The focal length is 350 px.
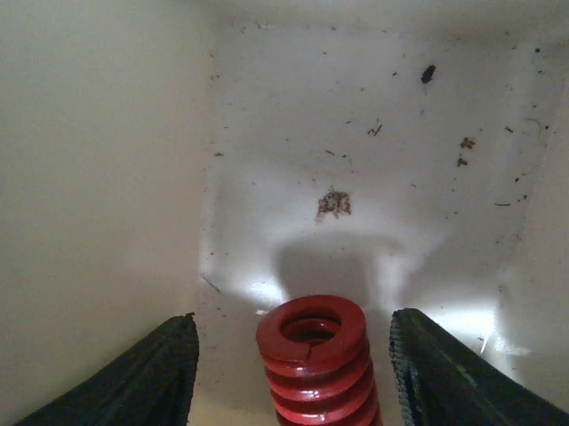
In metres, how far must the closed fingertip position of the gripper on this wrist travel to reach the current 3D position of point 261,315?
0.019

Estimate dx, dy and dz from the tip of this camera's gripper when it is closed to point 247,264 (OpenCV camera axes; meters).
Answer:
(-0.012, -0.016, 0.013)

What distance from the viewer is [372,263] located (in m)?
0.103

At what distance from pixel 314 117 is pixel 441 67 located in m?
0.034

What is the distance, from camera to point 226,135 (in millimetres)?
98

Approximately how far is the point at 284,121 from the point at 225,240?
0.132ft

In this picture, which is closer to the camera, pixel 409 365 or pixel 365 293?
pixel 409 365

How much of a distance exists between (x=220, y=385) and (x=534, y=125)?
0.419 feet

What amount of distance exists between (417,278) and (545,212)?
0.037 m

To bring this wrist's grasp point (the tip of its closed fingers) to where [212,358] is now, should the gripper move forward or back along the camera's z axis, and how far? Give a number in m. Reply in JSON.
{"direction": "forward", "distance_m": 0.026}

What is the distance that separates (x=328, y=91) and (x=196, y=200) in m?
0.049

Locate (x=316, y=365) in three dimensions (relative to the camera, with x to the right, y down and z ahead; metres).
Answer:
(0.008, 0.038, 0.085)

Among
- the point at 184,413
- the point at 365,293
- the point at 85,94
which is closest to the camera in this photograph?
the point at 85,94

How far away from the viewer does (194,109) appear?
95mm

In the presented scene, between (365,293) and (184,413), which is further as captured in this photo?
(365,293)

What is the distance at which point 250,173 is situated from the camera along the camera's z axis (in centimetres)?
10.0

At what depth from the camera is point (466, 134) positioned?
91mm

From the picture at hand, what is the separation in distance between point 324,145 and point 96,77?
5.6 cm

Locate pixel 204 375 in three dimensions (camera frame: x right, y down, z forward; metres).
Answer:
(-0.028, 0.060, 0.124)

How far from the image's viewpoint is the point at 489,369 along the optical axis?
0.059m

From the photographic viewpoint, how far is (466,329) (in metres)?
0.105

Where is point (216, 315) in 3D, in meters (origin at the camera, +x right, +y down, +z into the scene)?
(-0.022, 0.035, 0.116)

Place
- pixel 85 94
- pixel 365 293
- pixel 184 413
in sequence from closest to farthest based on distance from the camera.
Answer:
1. pixel 85 94
2. pixel 184 413
3. pixel 365 293

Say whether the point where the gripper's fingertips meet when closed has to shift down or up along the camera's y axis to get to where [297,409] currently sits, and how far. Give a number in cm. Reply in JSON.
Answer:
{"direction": "down", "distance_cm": 1.9}

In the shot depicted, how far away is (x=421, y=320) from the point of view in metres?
0.079

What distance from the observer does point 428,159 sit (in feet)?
0.306

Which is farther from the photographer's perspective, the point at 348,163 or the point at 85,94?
the point at 348,163
